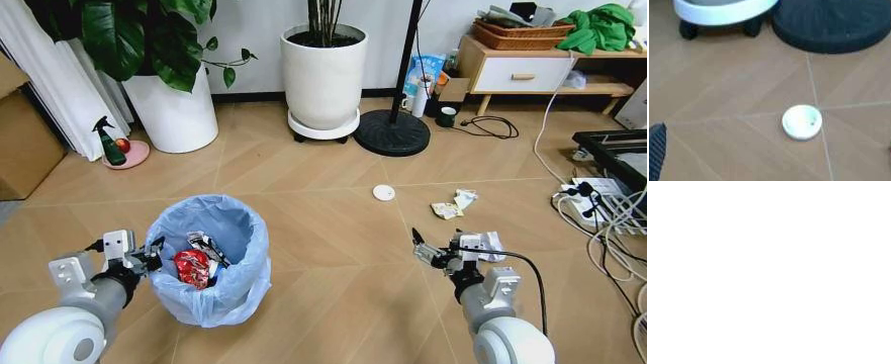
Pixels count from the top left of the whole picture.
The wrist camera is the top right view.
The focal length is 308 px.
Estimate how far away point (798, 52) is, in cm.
96.9
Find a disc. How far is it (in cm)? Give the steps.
Position in the image: (801, 122)
Endpoints: (781, 122), (822, 122)
Size in pixels = 822 - 781 = 41 px
Real size ≈ 9.7 cm
Distance = focal length · real size / size in pixels = 308 · 9.7 / 41 = 72.9 cm
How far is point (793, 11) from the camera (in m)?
1.048
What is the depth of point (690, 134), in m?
0.764
